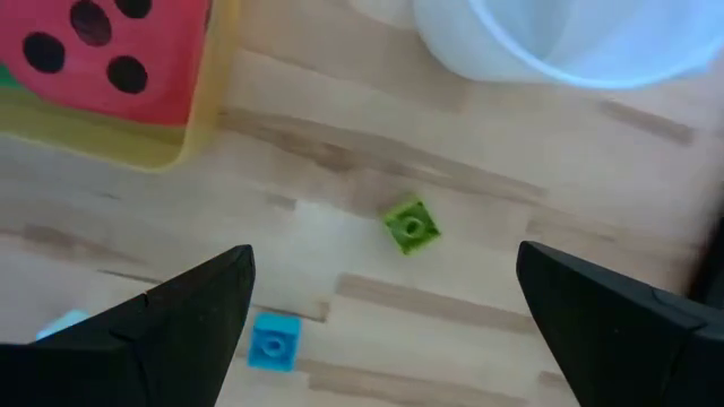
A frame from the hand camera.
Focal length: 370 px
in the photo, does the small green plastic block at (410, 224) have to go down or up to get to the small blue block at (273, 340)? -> Down.
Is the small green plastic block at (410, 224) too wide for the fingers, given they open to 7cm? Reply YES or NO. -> NO.
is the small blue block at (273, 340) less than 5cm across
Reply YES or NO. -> YES.
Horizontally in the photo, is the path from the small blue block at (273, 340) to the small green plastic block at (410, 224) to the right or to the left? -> Right.
